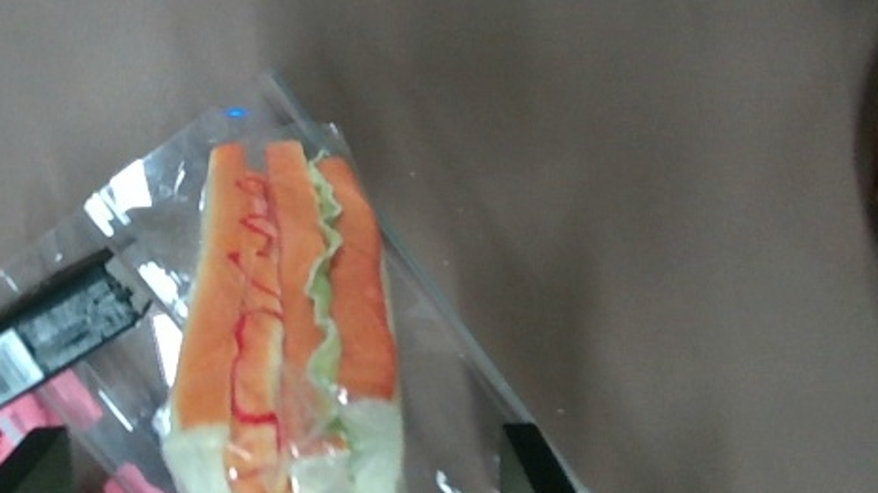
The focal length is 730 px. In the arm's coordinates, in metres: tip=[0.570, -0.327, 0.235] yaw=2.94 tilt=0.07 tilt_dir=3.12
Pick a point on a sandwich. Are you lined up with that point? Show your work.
Sandwich: pixel (283, 361)
Where the gripper would land: (292, 432)
Gap right in the image ≈ -0.002 m
Gap up in the image ≈ 0.015 m
Image right, in the arm's axes = (cos(yaw), sin(yaw)) = (cos(2.94), sin(2.94)) = (-0.980, 0.200)
Image up, in the arm's axes = (-sin(yaw), cos(yaw)) = (-0.200, -0.980)
Move = gap right · image right + gap up · image up = -0.002 · (-0.980, 0.200) + 0.015 · (-0.200, -0.980) = (-0.001, -0.015) m
Goal = tip + move = (0.570, -0.327) + (-0.001, -0.015) = (0.569, -0.342) m
Length of the move = √((-0.001)² + (-0.015)²) = 0.015 m
Lined up (within 0.02 m)? 0.015 < 0.02, so yes
